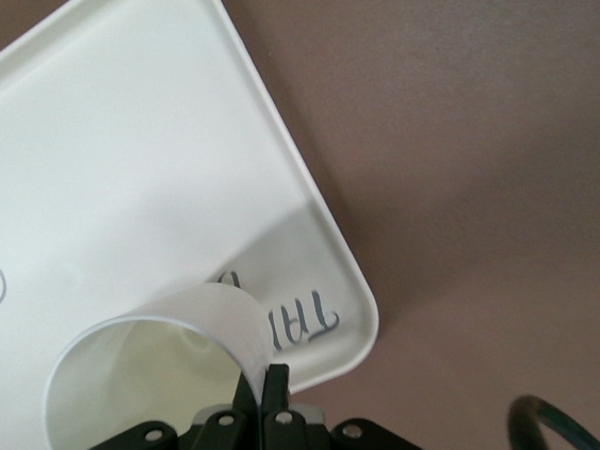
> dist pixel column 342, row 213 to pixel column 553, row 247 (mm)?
103
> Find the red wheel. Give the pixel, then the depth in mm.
red wheel not visible
